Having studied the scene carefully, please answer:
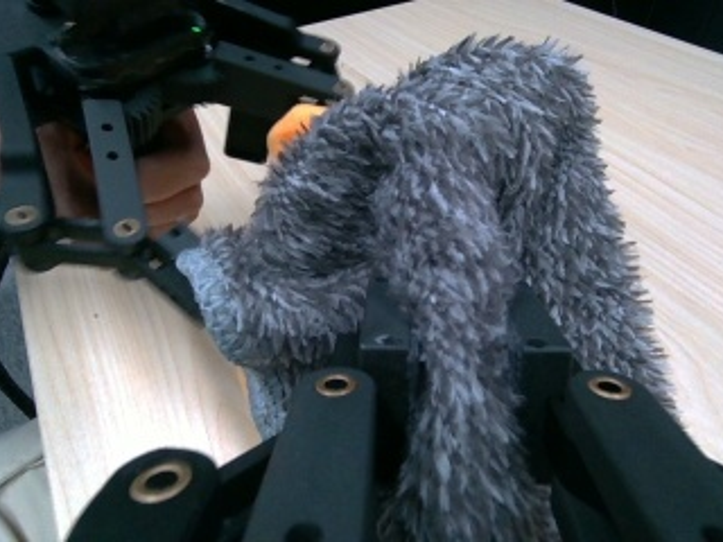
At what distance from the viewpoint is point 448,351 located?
0.249ft

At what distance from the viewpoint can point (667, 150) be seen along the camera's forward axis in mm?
335

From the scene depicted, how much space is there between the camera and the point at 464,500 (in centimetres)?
7.0

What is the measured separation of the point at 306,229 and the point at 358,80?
0.372 m

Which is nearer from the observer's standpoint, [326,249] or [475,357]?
[475,357]

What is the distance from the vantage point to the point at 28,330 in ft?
0.823

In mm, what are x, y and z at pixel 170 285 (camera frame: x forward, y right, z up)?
(143, -54, -4)

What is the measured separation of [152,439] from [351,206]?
15.8 centimetres

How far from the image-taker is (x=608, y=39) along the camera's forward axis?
1.592ft

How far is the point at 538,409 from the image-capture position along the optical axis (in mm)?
74

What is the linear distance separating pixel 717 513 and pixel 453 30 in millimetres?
554

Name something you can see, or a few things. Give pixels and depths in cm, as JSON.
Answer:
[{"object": "grey fuzzy cloth", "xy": [459, 226], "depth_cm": 8.2}]

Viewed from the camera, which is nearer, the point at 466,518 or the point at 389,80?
the point at 466,518

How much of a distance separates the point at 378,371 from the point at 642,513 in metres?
0.039

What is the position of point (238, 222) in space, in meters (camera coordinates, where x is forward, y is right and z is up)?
(0.304, -0.074, 0.029)

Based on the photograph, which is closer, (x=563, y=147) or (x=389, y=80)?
(x=563, y=147)

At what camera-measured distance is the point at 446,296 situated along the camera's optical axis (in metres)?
0.079

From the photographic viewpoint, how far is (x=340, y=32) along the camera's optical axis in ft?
1.720
